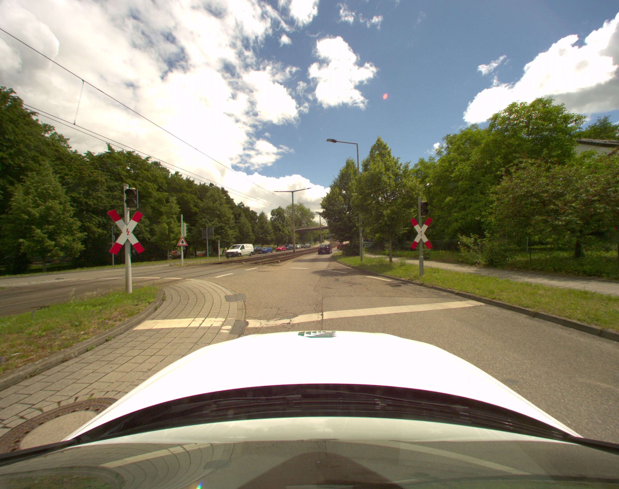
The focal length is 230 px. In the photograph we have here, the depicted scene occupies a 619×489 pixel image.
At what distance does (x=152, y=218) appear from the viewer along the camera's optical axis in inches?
1370

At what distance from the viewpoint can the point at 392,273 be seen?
406 inches

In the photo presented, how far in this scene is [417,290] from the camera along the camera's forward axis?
24.2 ft

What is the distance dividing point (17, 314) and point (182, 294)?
322 cm

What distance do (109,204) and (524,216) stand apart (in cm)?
3476

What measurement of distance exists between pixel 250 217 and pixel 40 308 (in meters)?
62.6

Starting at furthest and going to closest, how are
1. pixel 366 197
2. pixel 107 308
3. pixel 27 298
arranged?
1. pixel 366 197
2. pixel 27 298
3. pixel 107 308

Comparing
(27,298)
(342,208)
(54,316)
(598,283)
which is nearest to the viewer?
(54,316)

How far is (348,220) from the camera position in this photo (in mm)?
21651

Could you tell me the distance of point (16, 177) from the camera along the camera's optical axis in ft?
69.1

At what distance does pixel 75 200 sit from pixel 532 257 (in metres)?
34.2

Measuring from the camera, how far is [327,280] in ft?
31.0

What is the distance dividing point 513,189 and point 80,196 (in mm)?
32522

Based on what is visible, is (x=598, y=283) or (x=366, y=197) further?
(x=366, y=197)

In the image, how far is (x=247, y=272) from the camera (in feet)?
42.1

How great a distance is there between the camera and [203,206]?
1403 inches

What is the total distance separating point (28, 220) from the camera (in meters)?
16.9

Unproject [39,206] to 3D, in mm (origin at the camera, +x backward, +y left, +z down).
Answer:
(-17400, 20616, -2749)

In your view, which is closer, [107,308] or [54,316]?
[54,316]

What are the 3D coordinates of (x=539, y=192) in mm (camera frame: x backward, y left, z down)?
(-9062, -8832, -1957)

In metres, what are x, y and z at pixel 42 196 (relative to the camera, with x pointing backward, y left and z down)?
(-17.61, 20.60, -3.51)

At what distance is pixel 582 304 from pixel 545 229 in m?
4.53
